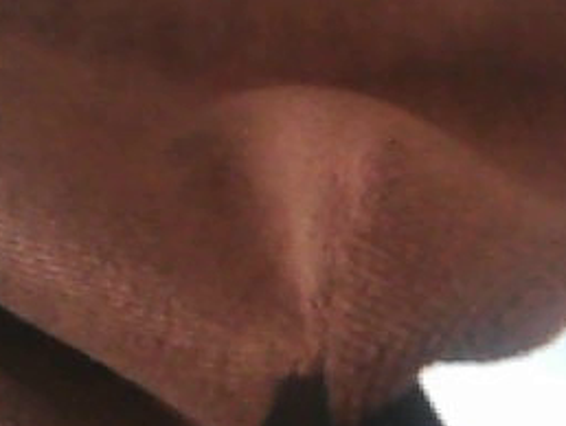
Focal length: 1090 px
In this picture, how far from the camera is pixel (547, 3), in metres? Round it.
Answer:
About 0.19 metres.
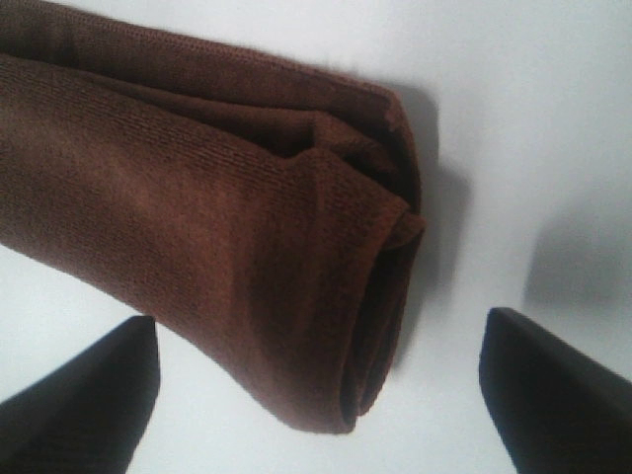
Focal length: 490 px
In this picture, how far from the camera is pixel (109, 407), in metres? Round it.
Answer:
About 0.09 metres.
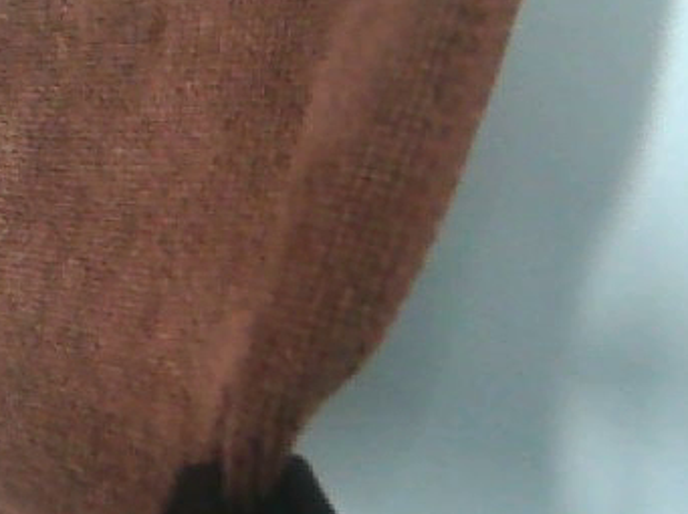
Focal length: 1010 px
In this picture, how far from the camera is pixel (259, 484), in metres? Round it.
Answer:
About 0.11 metres.
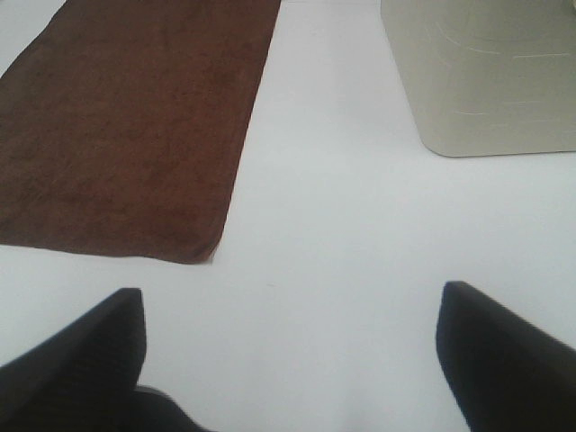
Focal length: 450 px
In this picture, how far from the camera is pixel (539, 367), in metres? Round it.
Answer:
About 0.08 metres.
